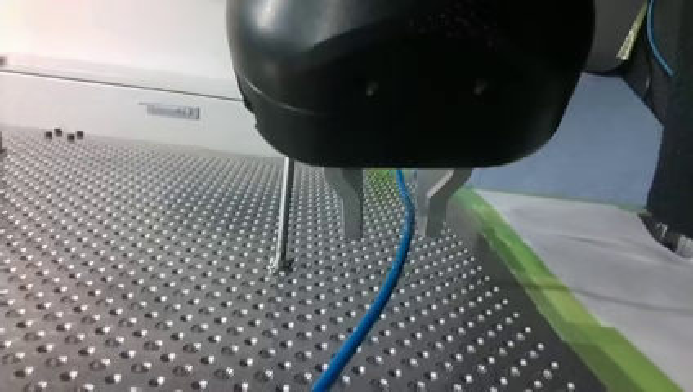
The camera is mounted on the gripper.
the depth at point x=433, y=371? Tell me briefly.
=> 27.7 cm.
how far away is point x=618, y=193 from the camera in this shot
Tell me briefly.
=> Roughly 89.7 cm from the viewpoint.
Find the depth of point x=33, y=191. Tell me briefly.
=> It's about 46.4 cm away.
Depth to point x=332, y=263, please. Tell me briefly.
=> Point x=332, y=263 sits about 40.1 cm away.
